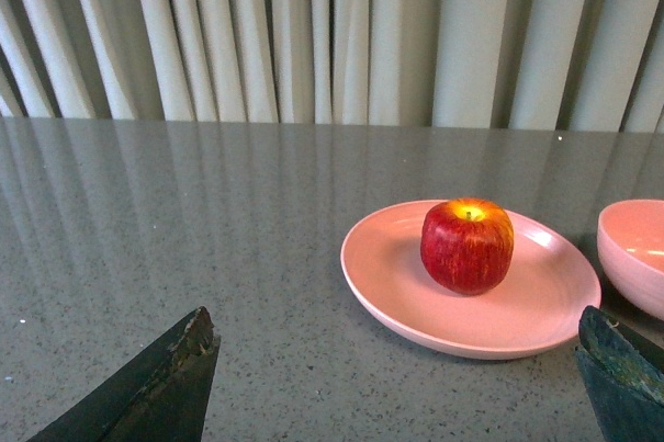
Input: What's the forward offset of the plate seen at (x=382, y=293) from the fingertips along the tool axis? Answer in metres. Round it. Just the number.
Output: 0.19
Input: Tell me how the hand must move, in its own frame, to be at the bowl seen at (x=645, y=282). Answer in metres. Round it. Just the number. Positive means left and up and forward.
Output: -0.19, -0.11, 0.15
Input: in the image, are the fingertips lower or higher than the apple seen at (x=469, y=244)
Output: Lower
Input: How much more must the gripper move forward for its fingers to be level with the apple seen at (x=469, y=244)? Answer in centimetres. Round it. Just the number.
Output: 18
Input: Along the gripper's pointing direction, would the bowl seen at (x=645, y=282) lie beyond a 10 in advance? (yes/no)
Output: No
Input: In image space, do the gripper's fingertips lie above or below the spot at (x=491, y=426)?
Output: Above
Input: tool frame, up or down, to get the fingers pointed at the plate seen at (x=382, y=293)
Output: down
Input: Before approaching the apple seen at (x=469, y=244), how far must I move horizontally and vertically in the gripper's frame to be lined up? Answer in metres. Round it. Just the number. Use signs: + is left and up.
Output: -0.07, -0.09
